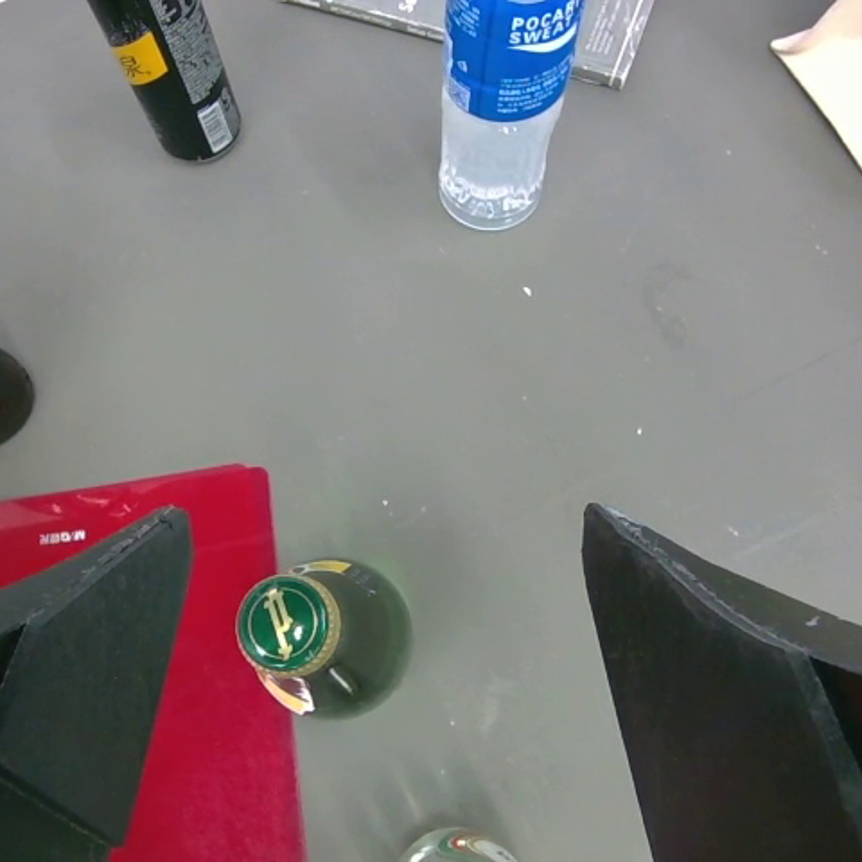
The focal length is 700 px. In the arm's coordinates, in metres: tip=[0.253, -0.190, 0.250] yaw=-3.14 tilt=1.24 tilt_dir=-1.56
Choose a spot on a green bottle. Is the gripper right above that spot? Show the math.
Green bottle: pixel (324, 627)
Going straight down, the gripper lands at: (403, 629)
Gap right in the picture ≈ -0.018 m
Gap up in the picture ≈ -0.017 m
Picture right, in the arm's axes = (cos(yaw), sin(yaw)) = (cos(-3.14), sin(-3.14)) = (-1.000, -0.002)
Picture up, in the arm's axes = (-sin(yaw), cos(yaw)) = (0.002, -1.000)
Move = gap right · picture right + gap up · picture up = -0.018 · (-1.000, -0.002) + (-0.017) · (0.002, -1.000) = (0.018, 0.017) m
Target = tip + move = (0.253, -0.190) + (0.018, 0.017) = (0.271, -0.173) m
Distance to move = √(0.018² + 0.017²) = 0.025 m
Lined up (within 0.02 m)? 0.025 ≥ 0.02, so no
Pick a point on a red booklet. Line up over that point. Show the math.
Red booklet: pixel (219, 780)
Going straight down, the gripper lands at: (403, 629)
Gap right in the picture ≈ -0.091 m
Gap up in the picture ≈ -0.072 m
Picture right, in the arm's axes = (cos(yaw), sin(yaw)) = (cos(-3.14), sin(-3.14)) = (-1.000, -0.002)
Picture up, in the arm's axes = (-sin(yaw), cos(yaw)) = (0.002, -1.000)
Move = gap right · picture right + gap up · picture up = -0.091 · (-1.000, -0.002) + (-0.072) · (0.002, -1.000) = (0.091, 0.072) m
Target = tip + move = (0.253, -0.190) + (0.091, 0.072) = (0.344, -0.118) m
Distance to move = √(0.091² + 0.072²) = 0.116 m
Lined up already (within 0.02 m)? 0.116 ≥ 0.02, so no
